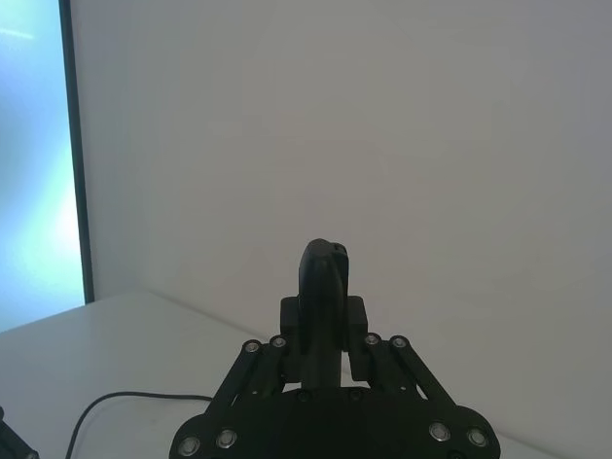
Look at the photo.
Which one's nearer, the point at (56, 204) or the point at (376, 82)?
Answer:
The point at (376, 82).
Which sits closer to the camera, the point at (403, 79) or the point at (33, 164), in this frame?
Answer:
The point at (403, 79).
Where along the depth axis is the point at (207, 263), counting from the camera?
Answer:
~71.2 cm.
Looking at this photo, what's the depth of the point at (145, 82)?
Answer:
~71.7 cm.
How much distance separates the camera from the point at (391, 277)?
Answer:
~51.0 cm.
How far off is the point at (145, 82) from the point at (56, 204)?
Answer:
~43.8 cm.
